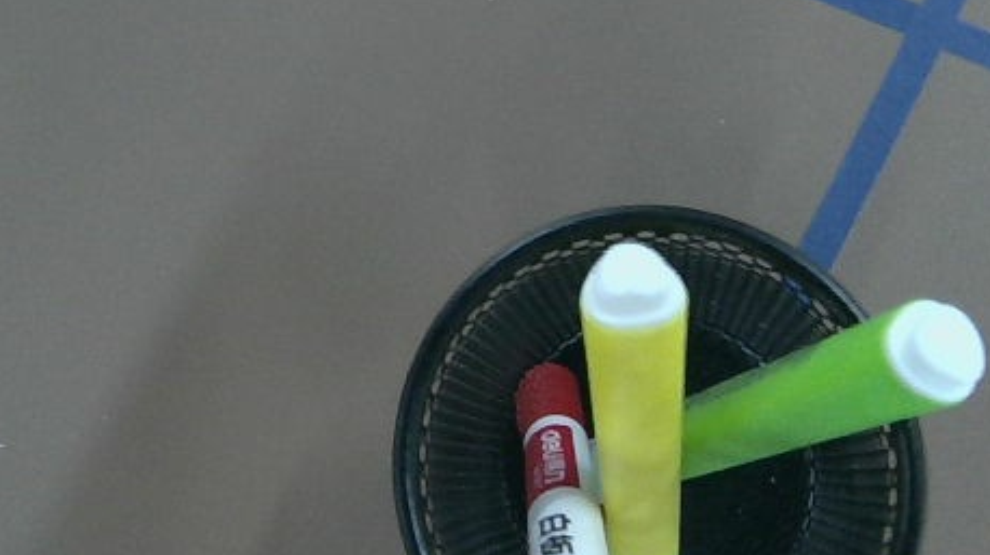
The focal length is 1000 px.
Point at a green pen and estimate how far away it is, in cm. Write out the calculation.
Location: (908, 361)
Edges: (811, 347), (841, 435)
Apparent size = sqrt((841 - 811)^2 + (435 - 347)^2) = 93 px
True size ≈ 1.4 cm
Depth = focal length * true size / apparent size = 1000 * 1.4 / 93 = 15.1 cm
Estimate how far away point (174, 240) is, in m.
0.31
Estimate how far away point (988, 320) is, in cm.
25.7
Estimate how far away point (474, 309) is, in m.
0.21
